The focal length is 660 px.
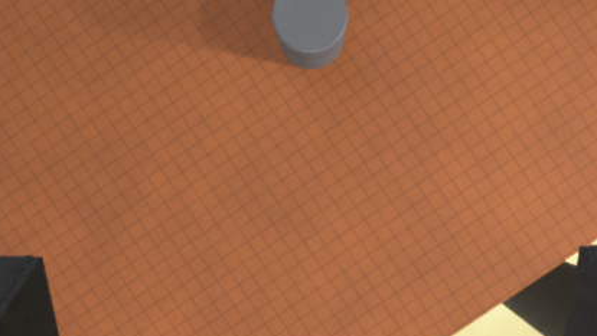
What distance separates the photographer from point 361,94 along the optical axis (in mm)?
402

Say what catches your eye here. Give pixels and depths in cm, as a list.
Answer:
- cylinder [310, 22]: 34.2 cm

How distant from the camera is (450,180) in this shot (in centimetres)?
40.1

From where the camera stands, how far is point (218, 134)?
0.41 metres

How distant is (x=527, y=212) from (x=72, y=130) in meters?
0.28

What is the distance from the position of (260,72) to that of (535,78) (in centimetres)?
16.7

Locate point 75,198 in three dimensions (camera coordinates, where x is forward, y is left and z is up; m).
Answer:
(0.408, 0.136, -0.019)

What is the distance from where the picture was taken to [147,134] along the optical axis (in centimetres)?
40.7

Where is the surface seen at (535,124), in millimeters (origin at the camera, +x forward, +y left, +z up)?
(399, -144, 26)

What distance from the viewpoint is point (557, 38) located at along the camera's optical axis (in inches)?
15.67

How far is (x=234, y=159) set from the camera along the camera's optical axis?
1.328 ft

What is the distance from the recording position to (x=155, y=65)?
0.41 metres

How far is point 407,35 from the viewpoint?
1.316ft
